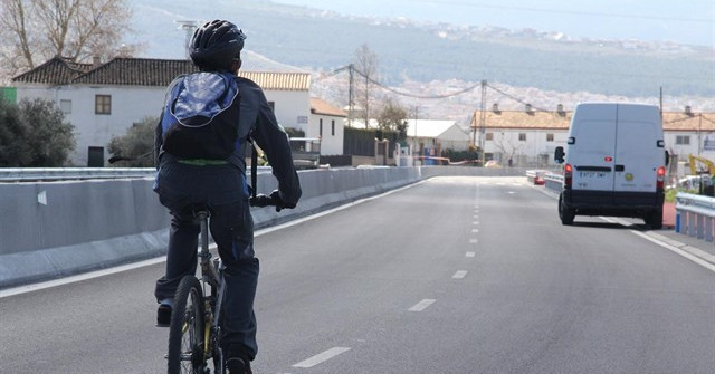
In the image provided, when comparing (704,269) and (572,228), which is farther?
(572,228)

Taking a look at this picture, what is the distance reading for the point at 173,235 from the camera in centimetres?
628

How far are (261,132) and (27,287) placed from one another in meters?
7.07

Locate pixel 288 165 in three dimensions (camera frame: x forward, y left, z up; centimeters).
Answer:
(630, 32, 10)

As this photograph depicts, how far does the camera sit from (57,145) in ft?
211

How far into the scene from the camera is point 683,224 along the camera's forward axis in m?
27.5

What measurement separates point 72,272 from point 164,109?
8419 millimetres

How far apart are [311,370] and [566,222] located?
2138 centimetres

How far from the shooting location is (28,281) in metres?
13.1

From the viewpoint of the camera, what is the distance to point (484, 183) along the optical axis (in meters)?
76.6

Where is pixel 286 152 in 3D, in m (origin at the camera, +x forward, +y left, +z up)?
(6.27, 0.32, 0.16)

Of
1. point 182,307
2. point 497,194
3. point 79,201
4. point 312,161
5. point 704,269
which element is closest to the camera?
point 182,307

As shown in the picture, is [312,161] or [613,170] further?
[312,161]

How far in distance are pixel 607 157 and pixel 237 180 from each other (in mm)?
23112

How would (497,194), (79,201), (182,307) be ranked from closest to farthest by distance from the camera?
(182,307) < (79,201) < (497,194)

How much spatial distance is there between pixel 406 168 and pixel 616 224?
1401 inches

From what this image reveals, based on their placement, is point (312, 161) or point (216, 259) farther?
point (312, 161)

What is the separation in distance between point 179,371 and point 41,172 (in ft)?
124

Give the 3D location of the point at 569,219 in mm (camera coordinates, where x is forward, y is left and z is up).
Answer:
(29219, -4511, -690)

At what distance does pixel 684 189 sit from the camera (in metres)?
69.1

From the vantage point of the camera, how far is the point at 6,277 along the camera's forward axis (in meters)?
12.7

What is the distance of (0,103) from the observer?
59156 mm

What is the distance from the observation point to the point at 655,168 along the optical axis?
28484 millimetres
